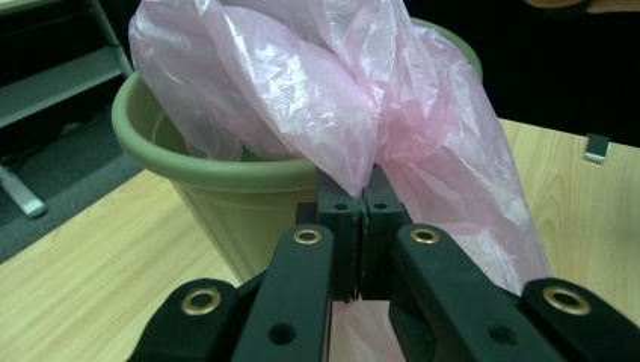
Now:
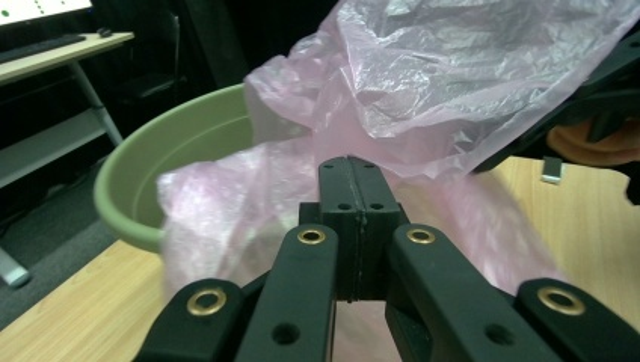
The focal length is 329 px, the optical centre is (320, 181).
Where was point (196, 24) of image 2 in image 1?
out of view
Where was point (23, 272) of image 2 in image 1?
[39, 204]
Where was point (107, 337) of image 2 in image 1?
[120, 271]
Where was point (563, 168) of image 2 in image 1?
[609, 147]
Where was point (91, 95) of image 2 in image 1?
[107, 32]
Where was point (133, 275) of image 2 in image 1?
[147, 213]
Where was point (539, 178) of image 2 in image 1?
[581, 156]
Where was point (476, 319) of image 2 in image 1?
on the gripper
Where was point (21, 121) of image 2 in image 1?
[37, 53]
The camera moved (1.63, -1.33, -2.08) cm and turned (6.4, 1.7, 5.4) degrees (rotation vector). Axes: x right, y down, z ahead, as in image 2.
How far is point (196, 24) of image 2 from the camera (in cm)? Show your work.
In image 1: out of view, so can't triangulate
Depth by eye ≈ 130.8 cm
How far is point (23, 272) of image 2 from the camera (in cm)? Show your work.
In image 1: (39, 204)
Lens distortion: small
With the camera's turn undone = (39, 204) rotated by (-6.4, -1.7, -5.4) degrees = (21, 271)
Disparity in x = 21 - 23 = -2 px, too small to triangulate
Depth by eye ≈ 132.1 cm
